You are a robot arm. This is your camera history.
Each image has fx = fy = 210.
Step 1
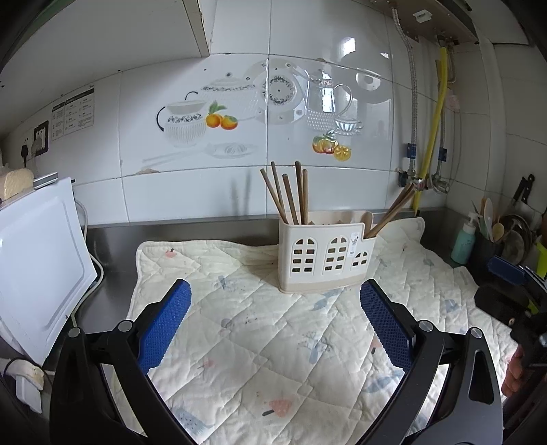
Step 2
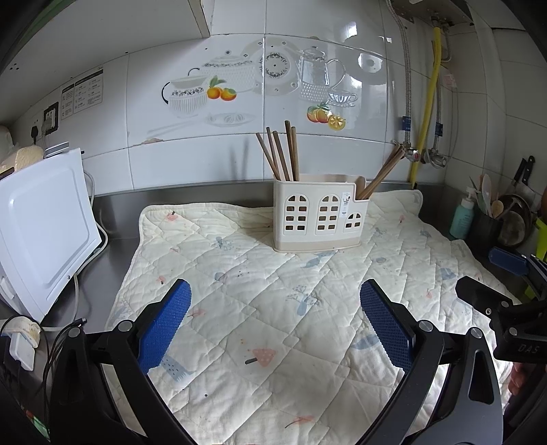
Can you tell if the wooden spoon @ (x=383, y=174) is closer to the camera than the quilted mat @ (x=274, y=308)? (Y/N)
N

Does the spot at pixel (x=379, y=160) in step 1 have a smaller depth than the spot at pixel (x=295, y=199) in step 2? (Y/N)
N

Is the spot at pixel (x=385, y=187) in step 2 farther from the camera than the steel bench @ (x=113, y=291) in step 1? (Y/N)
Y

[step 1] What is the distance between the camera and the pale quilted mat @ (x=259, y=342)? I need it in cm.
27.7

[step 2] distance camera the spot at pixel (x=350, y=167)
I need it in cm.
50.9

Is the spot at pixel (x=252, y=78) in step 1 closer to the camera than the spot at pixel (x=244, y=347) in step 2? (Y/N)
N

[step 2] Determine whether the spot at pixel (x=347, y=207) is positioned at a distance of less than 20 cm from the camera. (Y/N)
N

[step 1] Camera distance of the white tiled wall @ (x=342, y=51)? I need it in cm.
35.8

